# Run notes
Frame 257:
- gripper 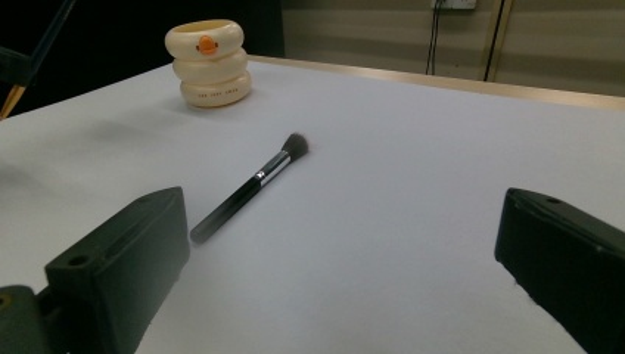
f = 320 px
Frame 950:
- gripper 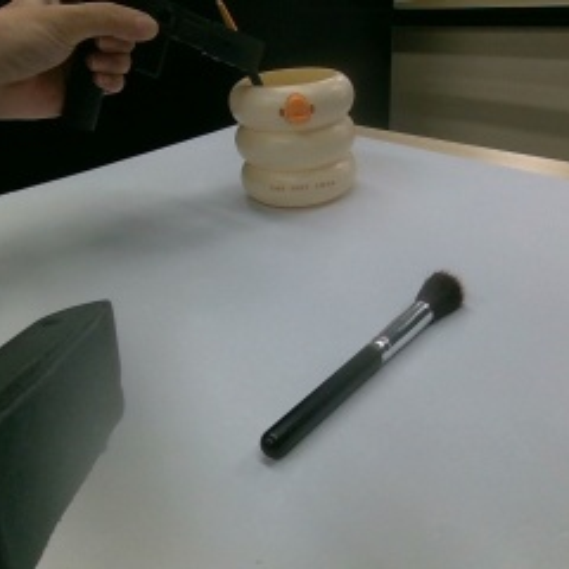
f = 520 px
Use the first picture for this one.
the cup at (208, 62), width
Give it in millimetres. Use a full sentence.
A gripper closing on the cup at (208, 62) needs an opening of about 97 millimeters.
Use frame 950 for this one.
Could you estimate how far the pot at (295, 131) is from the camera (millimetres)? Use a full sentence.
The distance from the camera to the pot at (295, 131) is 397 millimeters.
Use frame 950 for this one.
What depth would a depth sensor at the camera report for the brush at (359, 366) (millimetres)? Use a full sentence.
The brush at (359, 366) sits 243 millimeters from the camera.
